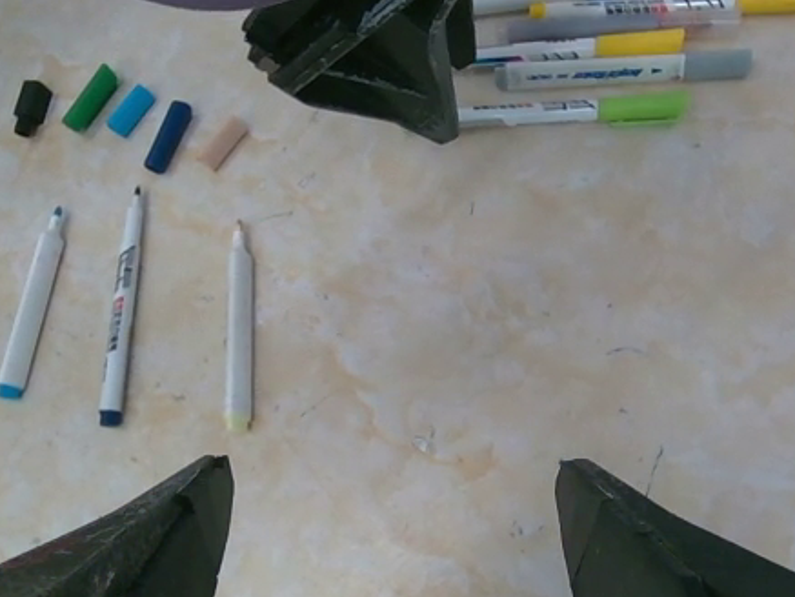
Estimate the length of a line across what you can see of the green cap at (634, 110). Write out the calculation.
Actual size ≈ 4.2 cm
Edge pixels: (598, 114), (689, 105)
Size in the image = √((689 − 598)² + (114 − 105)²) = 91 px
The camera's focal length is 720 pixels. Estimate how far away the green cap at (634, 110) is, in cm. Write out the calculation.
Distance from the camera = focal length × actual size ÷ size in the image = 720 × 4.2 ÷ 91 = 33.2 cm
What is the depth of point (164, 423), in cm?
35.9
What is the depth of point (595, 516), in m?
0.12
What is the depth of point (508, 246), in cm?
34.6
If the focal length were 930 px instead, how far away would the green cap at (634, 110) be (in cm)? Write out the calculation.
Distance from the camera = focal length × actual size ÷ size in the image = 930 × 4.2 ÷ 91 = 42.9 cm
